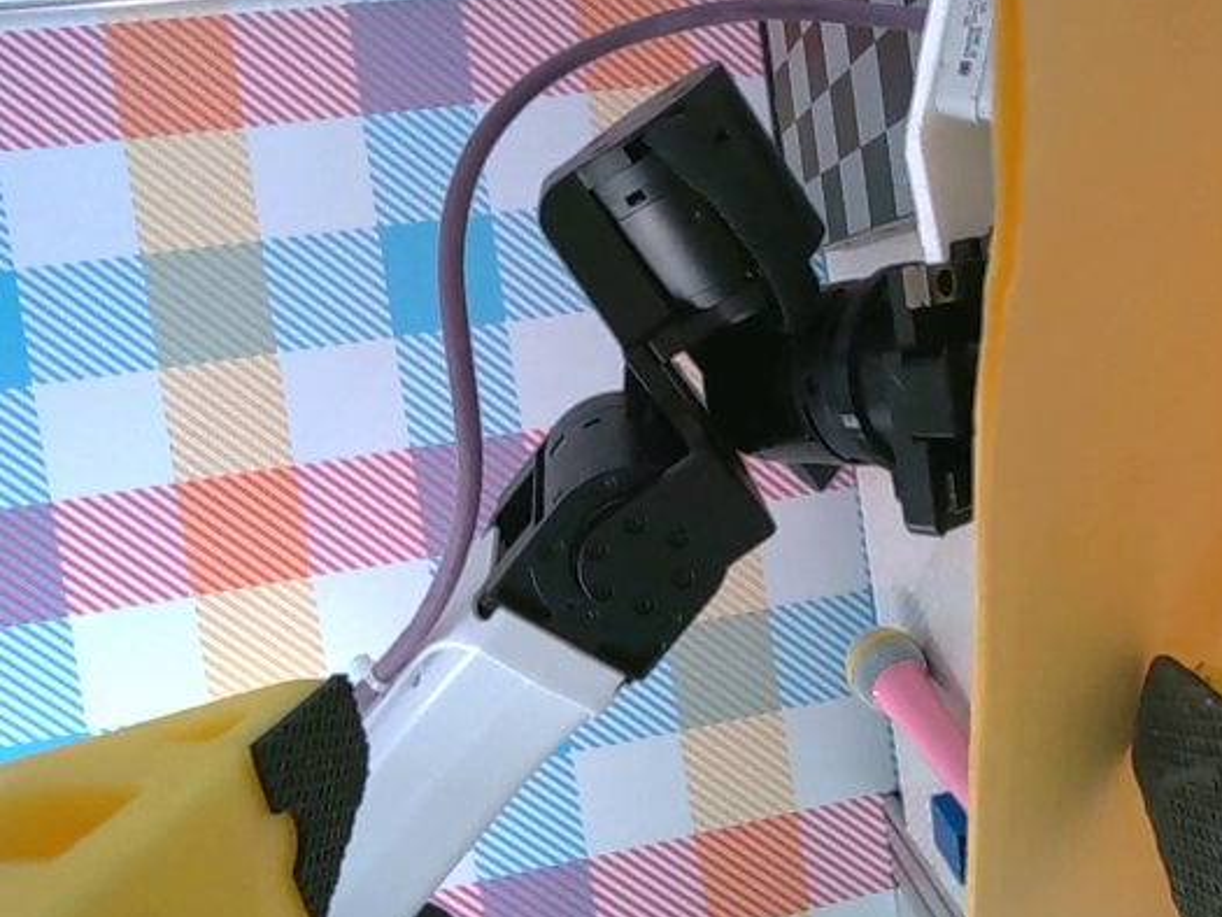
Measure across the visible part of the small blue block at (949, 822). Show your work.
True span ≈ 4.3 cm
Endpoints: (949, 794), (949, 869)
Span in pixels = 869 - 794 = 75 px
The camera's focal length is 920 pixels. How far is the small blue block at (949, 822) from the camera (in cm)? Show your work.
Distance = focal length × true span / span in pixels = 920 × 4.3 / 75 = 52.7 cm
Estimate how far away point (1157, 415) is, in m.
0.096
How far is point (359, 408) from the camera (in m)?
0.706
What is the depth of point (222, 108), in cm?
68.9
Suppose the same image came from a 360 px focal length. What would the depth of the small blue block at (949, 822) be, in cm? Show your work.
Distance = focal length × true span / span in pixels = 360 × 4.3 / 75 = 20.6 cm
